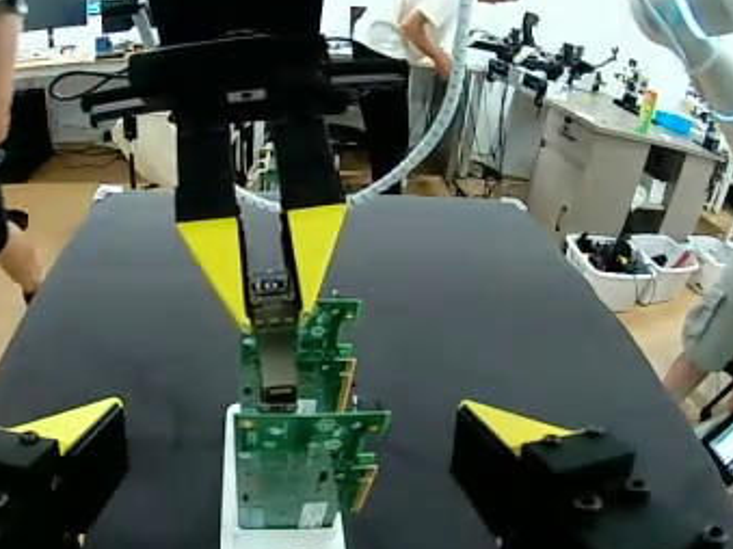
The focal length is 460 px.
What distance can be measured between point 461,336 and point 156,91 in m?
0.380

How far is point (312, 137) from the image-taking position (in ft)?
0.587

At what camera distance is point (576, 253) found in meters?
1.829

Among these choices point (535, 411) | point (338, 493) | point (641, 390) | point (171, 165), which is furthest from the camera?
point (171, 165)

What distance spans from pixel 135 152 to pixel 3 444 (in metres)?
1.558

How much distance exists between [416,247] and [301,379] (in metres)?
0.355

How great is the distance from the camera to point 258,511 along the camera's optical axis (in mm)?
223

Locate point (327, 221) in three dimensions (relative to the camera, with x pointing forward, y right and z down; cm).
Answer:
(17.7, -1.5, -2.1)

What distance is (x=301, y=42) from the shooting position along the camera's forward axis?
169 millimetres

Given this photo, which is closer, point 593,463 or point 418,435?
point 593,463

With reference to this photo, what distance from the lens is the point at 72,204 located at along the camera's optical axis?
199.7 cm

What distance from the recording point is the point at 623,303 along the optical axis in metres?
1.817

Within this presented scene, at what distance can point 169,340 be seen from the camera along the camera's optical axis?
0.392 metres

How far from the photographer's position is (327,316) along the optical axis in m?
0.250

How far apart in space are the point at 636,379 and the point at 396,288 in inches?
11.90

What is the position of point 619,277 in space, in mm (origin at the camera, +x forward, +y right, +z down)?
(1716, 1078, 32)

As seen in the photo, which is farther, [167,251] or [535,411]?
[167,251]

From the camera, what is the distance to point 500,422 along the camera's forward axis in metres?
0.099

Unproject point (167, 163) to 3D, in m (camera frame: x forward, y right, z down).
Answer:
(1.404, -0.669, -0.377)

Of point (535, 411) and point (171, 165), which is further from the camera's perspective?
point (171, 165)

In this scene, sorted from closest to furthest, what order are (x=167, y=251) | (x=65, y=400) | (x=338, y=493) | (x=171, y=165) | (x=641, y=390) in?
1. (x=338, y=493)
2. (x=65, y=400)
3. (x=641, y=390)
4. (x=167, y=251)
5. (x=171, y=165)

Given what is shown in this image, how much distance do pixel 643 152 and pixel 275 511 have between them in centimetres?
214.4

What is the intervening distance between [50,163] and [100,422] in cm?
312.4
